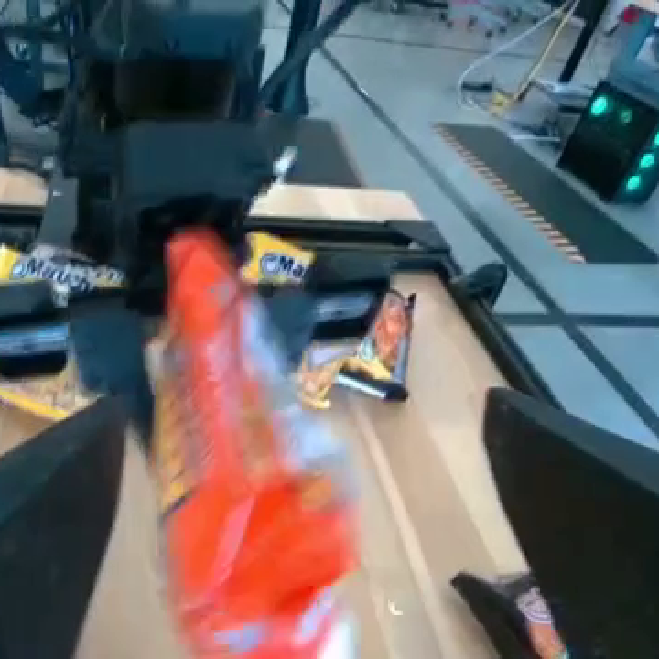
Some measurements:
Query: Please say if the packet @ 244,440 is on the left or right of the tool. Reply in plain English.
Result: Relative to the end effector, the packet @ 244,440 falls on the left.
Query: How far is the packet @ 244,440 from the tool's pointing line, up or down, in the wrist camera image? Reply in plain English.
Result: In the wrist camera image, the vertical offset of the packet @ 244,440 from the gripper's pointing line is 1.0 centimetres down.
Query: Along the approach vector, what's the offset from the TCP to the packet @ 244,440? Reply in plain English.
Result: Projected onto the approach axis, the distance from the fingertips to the packet @ 244,440 comes to 1.4 centimetres.
